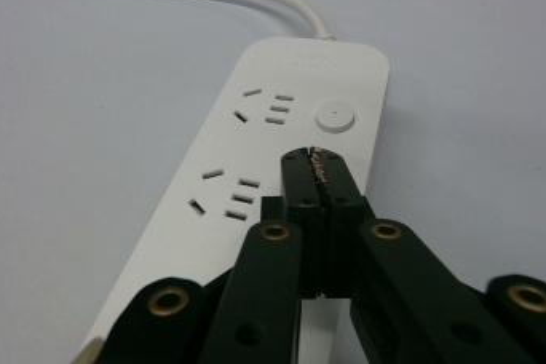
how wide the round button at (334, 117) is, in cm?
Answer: 1.3cm
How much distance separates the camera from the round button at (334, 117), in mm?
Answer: 128mm
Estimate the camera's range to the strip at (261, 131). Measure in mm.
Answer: 132mm
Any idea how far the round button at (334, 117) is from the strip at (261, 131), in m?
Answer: 0.028m
